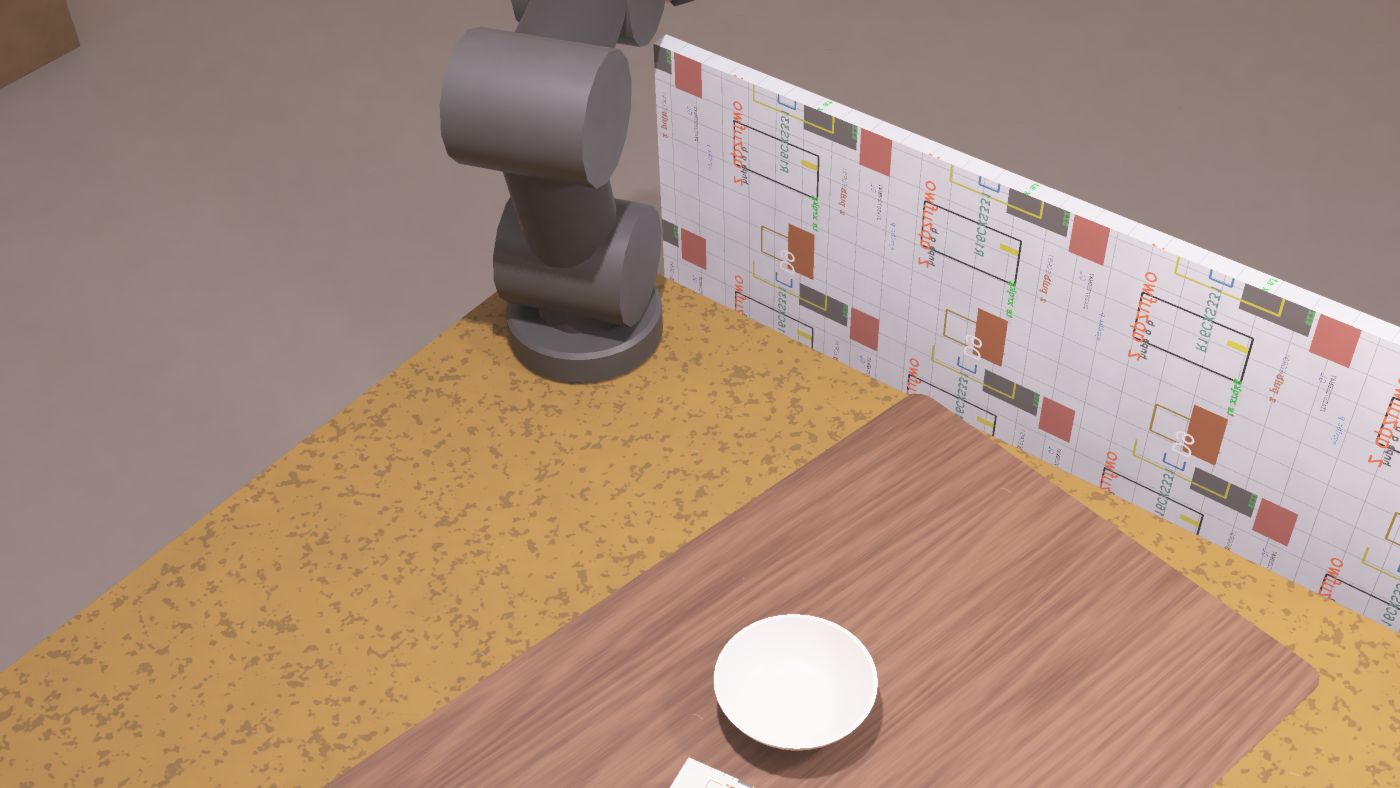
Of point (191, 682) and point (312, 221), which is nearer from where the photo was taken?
point (191, 682)

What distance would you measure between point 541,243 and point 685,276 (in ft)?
1.42

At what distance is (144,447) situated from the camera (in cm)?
252.3

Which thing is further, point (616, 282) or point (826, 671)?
point (616, 282)

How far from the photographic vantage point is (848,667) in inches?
46.67

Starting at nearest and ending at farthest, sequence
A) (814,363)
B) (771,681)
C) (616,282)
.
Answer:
(771,681) < (616,282) < (814,363)

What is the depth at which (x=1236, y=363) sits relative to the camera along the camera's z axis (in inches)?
53.45

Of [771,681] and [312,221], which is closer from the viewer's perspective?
[771,681]

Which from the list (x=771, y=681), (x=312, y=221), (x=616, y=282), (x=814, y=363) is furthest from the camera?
(x=312, y=221)

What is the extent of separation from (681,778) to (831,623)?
16.7 centimetres

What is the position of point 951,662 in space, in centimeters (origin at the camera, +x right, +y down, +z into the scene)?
(18.5, 19.7, 120.6)

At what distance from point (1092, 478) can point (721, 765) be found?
56.2cm

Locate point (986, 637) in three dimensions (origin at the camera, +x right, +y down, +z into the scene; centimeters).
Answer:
(21.3, 18.1, 122.1)

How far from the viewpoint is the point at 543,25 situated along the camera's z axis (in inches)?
50.77

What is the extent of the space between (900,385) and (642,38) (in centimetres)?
43.0

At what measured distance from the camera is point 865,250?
1.56 meters

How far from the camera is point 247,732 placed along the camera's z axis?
117.6cm

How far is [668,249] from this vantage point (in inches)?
68.90

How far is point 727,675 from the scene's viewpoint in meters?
1.18

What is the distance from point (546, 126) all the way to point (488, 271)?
1629 millimetres

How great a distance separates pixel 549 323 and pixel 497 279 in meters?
0.07

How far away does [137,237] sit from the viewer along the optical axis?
2900 mm

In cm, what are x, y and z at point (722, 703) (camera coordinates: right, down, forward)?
(1.6, 21.6, 114.6)
